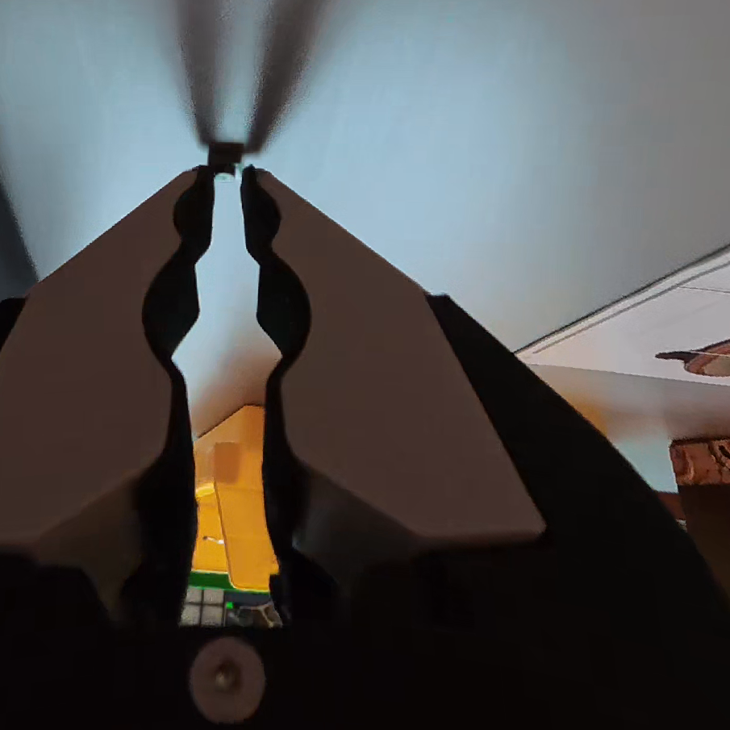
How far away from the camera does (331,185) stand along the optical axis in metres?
0.157

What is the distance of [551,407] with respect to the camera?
0.087 meters

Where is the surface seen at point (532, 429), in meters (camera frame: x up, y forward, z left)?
(-0.006, 0.084, -0.018)

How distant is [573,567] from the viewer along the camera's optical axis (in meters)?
0.072

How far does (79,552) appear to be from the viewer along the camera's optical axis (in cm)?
6.7

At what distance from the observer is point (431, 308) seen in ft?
0.320

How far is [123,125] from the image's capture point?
0.128 meters

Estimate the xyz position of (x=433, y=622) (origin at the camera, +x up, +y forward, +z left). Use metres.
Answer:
(-0.023, 0.070, -0.005)

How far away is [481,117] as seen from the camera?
0.431 feet

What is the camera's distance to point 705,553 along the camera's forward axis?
469 mm

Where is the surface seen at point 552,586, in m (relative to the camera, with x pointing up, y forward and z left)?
(-0.019, 0.070, -0.016)

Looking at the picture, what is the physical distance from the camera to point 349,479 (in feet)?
0.245
